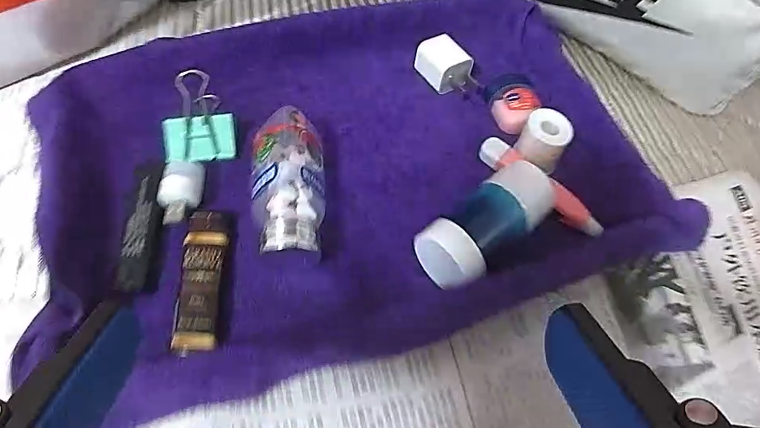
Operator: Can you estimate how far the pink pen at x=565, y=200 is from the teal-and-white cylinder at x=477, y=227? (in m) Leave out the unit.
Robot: 0.074
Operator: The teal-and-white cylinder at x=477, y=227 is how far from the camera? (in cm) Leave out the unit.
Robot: 22.5
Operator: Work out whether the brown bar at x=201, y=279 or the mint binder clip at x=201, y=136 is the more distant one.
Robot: mint binder clip
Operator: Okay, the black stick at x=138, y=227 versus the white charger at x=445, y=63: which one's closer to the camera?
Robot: black stick
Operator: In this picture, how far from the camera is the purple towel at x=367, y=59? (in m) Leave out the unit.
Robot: 0.334
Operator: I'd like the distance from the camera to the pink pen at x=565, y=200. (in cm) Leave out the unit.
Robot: 26.1
